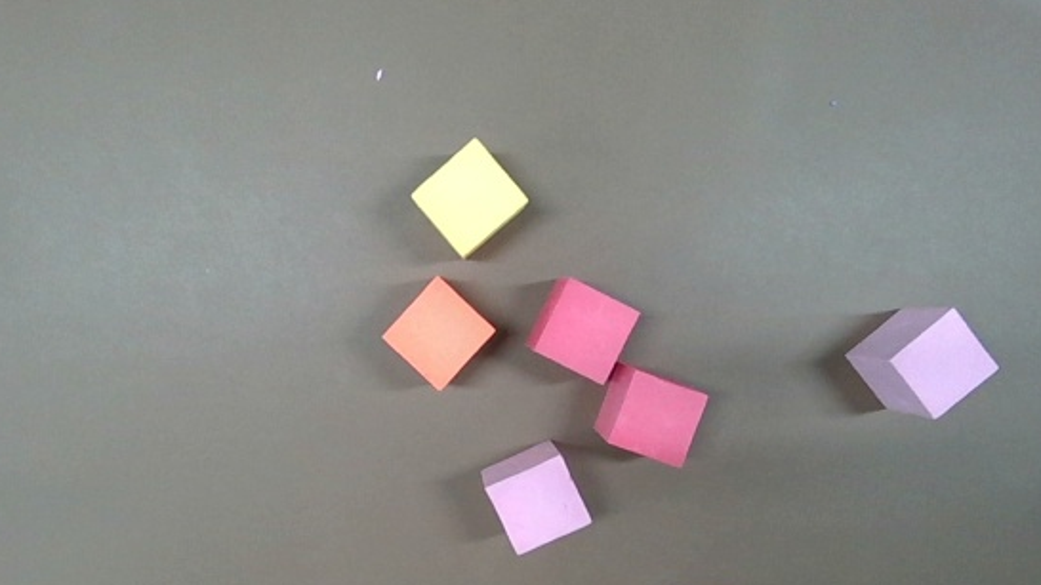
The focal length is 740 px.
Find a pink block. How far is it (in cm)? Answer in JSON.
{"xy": [582, 330], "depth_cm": 54.7}
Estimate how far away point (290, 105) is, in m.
0.583
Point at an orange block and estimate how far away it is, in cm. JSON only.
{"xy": [441, 330], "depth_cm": 54.8}
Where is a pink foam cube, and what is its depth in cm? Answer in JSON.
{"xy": [649, 416], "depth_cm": 55.6}
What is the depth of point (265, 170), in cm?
59.0
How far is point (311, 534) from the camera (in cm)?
62.9
